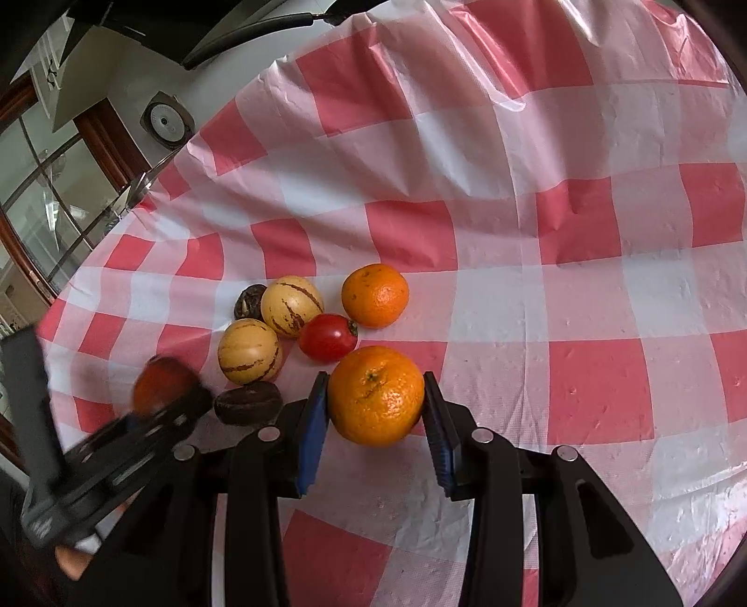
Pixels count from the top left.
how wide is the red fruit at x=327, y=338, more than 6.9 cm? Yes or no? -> no
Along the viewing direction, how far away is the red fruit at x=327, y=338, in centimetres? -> 16.1 cm
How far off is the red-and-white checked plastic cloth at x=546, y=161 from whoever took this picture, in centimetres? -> 11.9 cm
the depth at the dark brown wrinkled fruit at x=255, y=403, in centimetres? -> 14.7 cm
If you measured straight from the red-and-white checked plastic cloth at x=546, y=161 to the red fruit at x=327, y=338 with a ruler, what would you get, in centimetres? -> 15.8 cm
